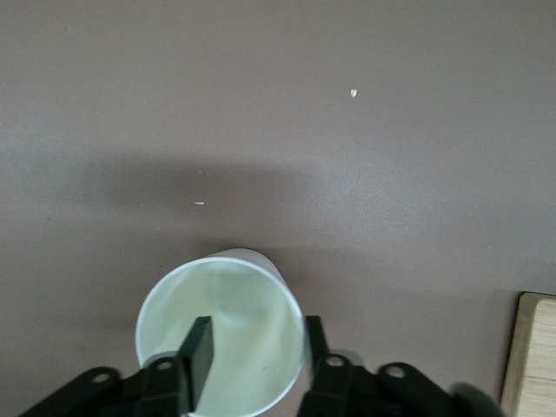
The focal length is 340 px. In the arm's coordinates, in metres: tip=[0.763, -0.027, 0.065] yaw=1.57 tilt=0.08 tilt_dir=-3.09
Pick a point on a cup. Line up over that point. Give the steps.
Cup: pixel (221, 334)
Spot straight below the gripper: (263, 295)
Gap right in the picture ≈ -0.025 m
Gap up in the picture ≈ -0.020 m
Picture right, in the arm's axes = (cos(yaw), sin(yaw)) = (cos(1.57), sin(1.57)) = (0.001, 1.000)
Picture up, in the arm's axes = (-sin(yaw), cos(yaw)) = (-1.000, 0.001)
Move = gap right × picture right + gap up × picture up = -0.025 × (0.001, 1.000) + (-0.020) × (-1.000, 0.001) = (0.020, -0.025) m
Goal = tip + move = (0.763, -0.027) + (0.020, -0.025) = (0.783, -0.052) m
Length of the move = √(0.020² + (-0.025)²) = 0.032 m
Already lined up (within 0.02 m)? 0.032 ≥ 0.02, so no
